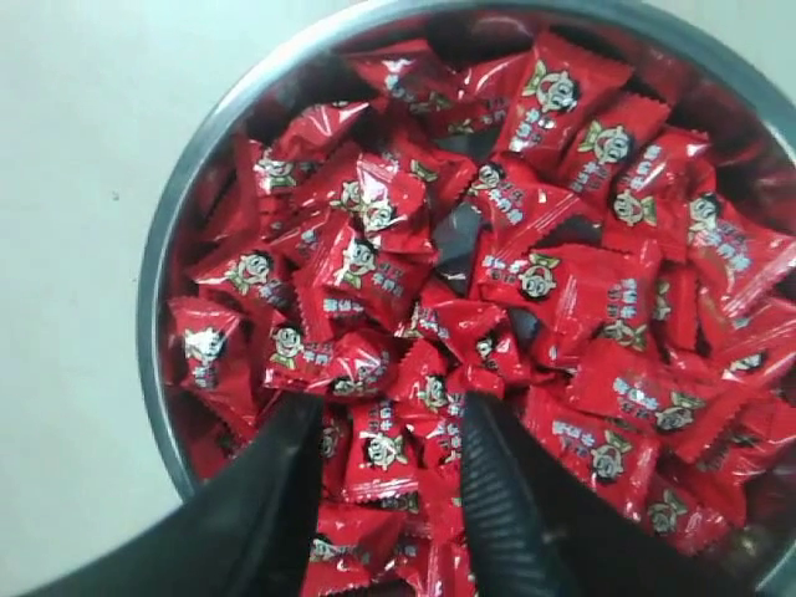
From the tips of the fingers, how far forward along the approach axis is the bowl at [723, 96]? About 7.3 cm along the axis.
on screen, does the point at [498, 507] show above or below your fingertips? The point at [498, 507] appears below the fingertips in the picture.
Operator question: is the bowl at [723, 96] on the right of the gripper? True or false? true
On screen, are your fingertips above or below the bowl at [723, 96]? In the image, the fingertips are below the bowl at [723, 96].
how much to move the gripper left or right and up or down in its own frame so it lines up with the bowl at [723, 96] The gripper should go 9.1 cm to the right and 5.8 cm up.
